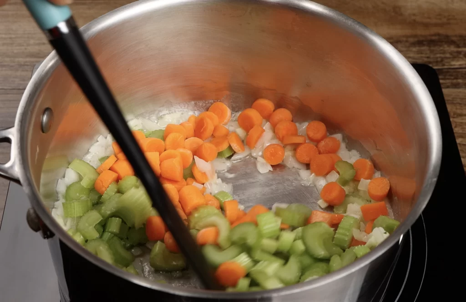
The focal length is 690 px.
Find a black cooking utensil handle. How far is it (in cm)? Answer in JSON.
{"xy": [124, 137], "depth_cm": 36.2}
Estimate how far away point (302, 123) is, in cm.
57.2
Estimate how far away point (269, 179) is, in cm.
54.3
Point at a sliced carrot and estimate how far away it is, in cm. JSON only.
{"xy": [230, 274], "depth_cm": 44.0}
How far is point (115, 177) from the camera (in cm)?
51.7
